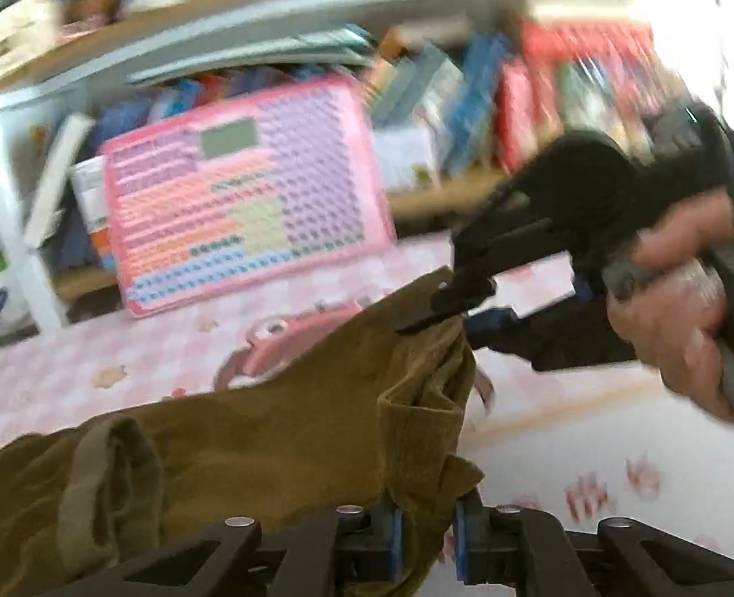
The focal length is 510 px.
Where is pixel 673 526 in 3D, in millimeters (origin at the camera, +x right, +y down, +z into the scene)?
(160, 118, 213)

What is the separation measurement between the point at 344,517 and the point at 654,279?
138 millimetres

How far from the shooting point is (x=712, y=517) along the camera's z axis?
209 mm

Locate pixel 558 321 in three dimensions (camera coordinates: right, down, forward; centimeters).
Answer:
(9.4, 1.0, 23.7)

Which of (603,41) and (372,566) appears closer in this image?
(372,566)

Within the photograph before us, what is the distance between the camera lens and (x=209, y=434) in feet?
1.03

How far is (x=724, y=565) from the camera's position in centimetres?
5.9

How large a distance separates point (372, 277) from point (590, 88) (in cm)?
38.1

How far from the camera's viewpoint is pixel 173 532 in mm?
256

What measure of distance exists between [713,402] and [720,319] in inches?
1.14

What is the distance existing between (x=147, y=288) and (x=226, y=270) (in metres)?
0.10

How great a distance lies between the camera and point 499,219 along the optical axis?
0.23m

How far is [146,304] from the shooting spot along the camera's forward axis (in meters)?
0.55

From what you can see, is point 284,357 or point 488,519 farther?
point 284,357

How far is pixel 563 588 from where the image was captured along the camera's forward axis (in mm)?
63

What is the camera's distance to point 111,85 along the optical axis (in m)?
0.68

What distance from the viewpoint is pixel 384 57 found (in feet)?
1.93

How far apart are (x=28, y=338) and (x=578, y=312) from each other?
764 mm

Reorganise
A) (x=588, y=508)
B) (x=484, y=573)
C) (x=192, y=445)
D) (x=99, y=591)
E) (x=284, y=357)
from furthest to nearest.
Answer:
(x=284, y=357), (x=192, y=445), (x=588, y=508), (x=484, y=573), (x=99, y=591)

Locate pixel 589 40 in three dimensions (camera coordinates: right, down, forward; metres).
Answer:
(0.286, -0.364, 0.583)

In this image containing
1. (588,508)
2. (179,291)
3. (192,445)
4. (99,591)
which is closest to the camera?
(99,591)

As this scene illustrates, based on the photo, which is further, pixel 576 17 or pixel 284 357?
pixel 576 17

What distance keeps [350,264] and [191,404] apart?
0.27 meters
